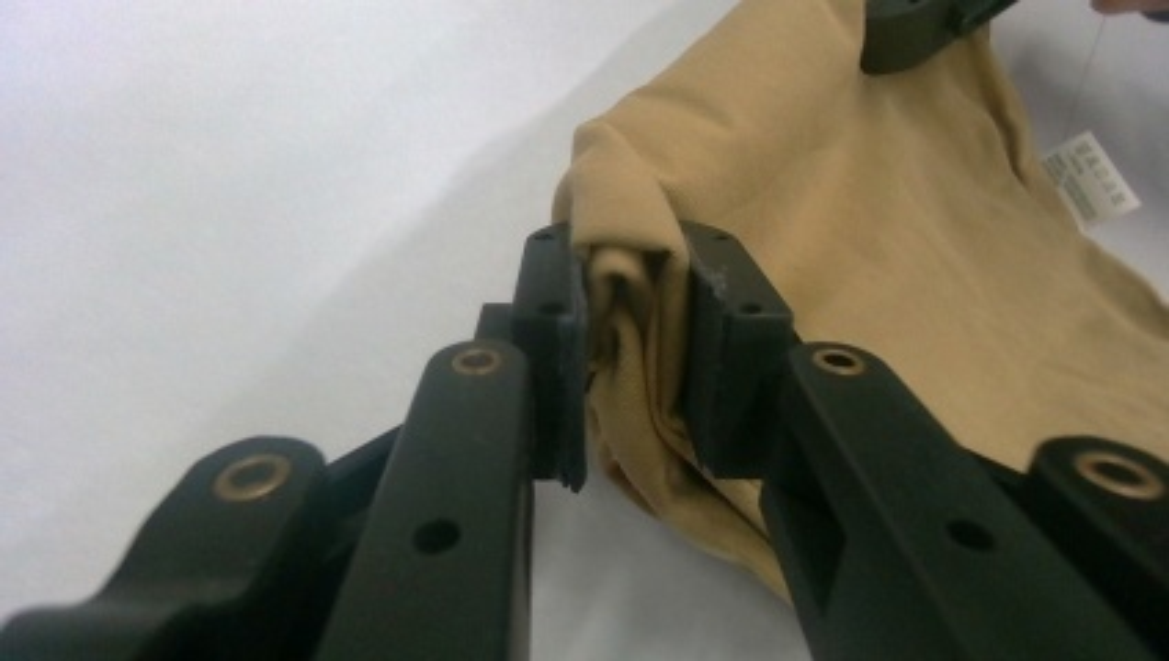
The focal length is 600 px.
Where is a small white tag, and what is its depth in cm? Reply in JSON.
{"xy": [1093, 177], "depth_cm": 20.6}
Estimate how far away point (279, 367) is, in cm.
11.1
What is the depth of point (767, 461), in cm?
8.3
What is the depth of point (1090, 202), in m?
0.204
